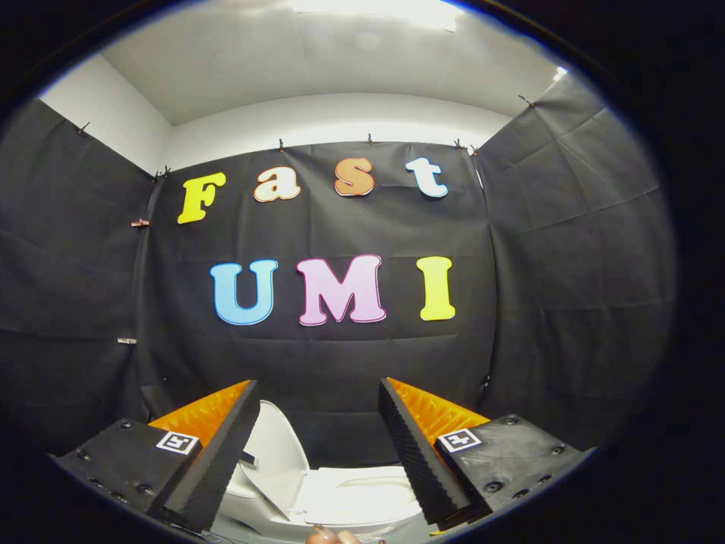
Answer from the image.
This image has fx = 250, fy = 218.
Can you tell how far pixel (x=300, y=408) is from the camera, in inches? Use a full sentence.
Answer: The depth of pixel (x=300, y=408) is 32.5 in.
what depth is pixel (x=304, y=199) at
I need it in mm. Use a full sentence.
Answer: In this image, the depth of pixel (x=304, y=199) is roughly 1098 mm.
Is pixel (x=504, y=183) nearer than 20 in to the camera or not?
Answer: No.
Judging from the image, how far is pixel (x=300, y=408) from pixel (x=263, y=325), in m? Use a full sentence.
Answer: Going straight from pixel (x=300, y=408) to pixel (x=263, y=325) covers 0.424 m.
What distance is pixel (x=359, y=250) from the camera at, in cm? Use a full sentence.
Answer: Pixel (x=359, y=250) sits 103.2 cm from the camera.
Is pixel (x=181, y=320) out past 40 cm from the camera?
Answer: Yes.
